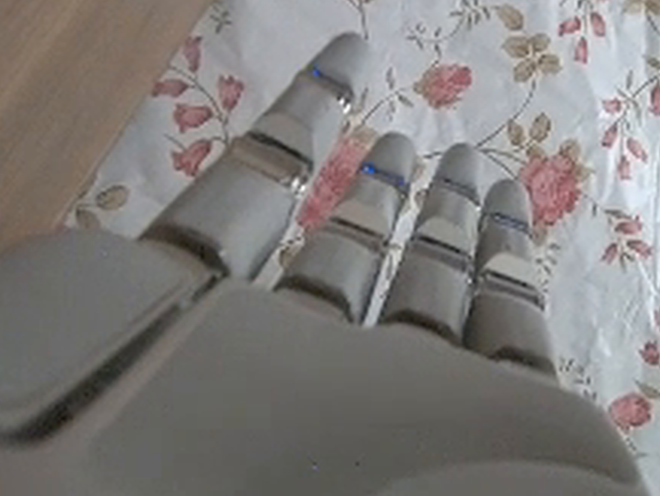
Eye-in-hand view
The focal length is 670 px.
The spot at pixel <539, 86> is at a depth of 54 centimeters.
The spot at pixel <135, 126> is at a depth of 53 centimeters.
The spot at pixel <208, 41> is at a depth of 53 centimeters.
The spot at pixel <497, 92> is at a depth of 54 centimeters.
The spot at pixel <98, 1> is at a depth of 36 centimeters.
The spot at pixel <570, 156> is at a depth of 54 centimeters.
